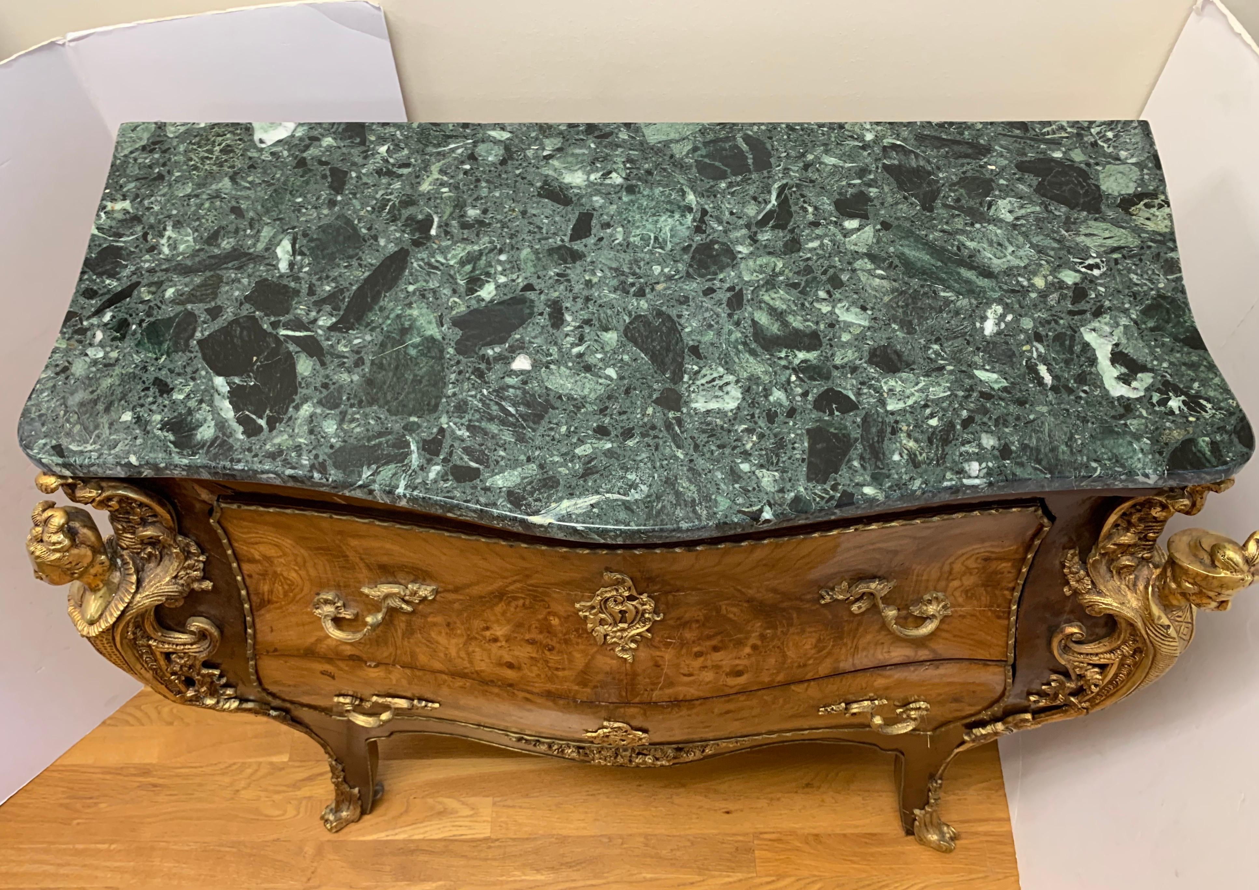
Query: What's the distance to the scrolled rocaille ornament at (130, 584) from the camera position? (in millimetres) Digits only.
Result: 1343
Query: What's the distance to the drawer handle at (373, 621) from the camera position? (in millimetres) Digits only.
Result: 1384
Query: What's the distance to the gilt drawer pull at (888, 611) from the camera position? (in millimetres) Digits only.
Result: 1355
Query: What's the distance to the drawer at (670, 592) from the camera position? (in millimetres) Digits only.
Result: 1327
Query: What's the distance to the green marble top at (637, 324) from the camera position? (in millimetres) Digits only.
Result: 1311
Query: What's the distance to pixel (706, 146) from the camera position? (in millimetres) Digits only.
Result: 1470
